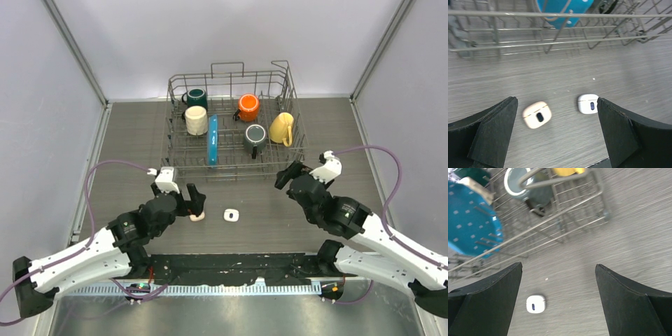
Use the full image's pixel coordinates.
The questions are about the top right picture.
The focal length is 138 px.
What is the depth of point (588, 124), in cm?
31.7
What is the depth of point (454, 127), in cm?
7.2
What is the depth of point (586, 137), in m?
0.308
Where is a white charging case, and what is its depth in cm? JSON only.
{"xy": [588, 103], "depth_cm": 30.3}
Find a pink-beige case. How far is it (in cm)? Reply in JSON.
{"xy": [537, 114], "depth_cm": 25.9}
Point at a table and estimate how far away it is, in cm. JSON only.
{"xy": [630, 81], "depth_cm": 39.2}
